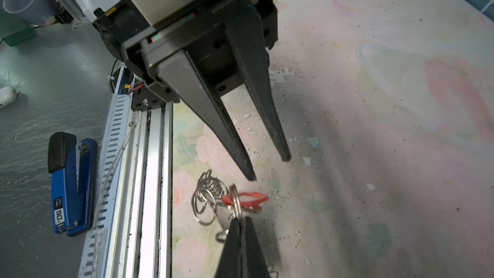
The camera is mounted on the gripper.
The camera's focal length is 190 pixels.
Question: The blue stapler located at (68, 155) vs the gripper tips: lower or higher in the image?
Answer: higher

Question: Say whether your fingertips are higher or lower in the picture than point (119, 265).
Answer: higher

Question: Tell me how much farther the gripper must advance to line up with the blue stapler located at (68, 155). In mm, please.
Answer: roughly 188 mm

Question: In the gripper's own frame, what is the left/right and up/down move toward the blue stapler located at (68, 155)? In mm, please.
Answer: 283 mm to the left / 103 mm down

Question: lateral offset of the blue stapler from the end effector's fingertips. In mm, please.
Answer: 283 mm to the left

